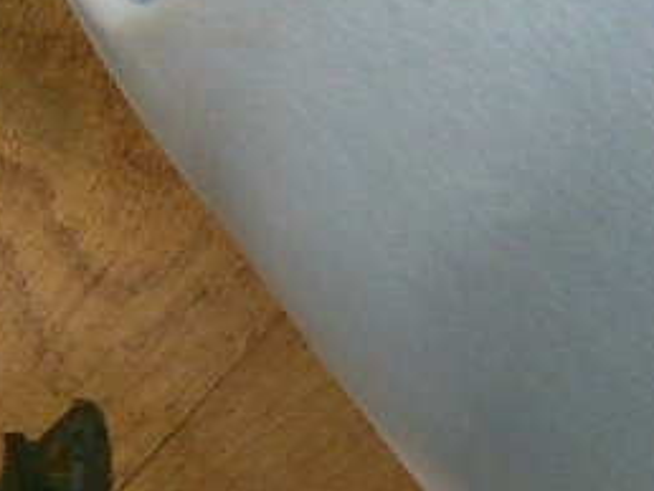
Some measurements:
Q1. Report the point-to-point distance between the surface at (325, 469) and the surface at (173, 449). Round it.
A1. Roughly 1 in in a straight line.

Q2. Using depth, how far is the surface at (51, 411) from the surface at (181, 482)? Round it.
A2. Roughly 1 in.

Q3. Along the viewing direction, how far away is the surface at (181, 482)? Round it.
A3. 6 in or so.

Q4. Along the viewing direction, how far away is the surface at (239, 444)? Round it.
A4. It's 6 in away.

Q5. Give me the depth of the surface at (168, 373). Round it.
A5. It's 6 in away.

